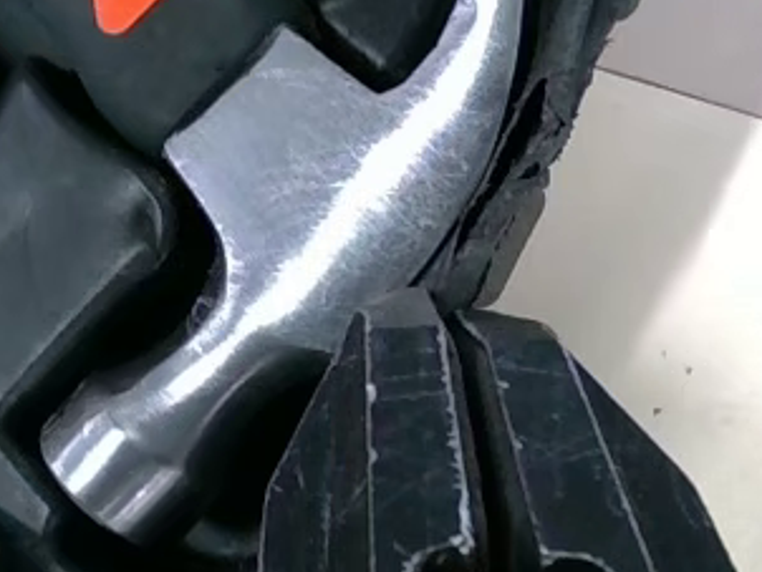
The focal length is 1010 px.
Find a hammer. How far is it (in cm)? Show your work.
Location: (311, 187)
Opposite edges: (233, 84), (431, 260)
Span in pixels = sqrt((431 - 233)**2 + (260 - 84)**2) = 265 px
Real span ~ 3.2 cm
Depth = focal length * real span / span in pixels = 1010 * 3.2 / 265 = 12.2 cm
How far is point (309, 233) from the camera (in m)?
0.118
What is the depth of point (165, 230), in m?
0.123
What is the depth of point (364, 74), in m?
0.125
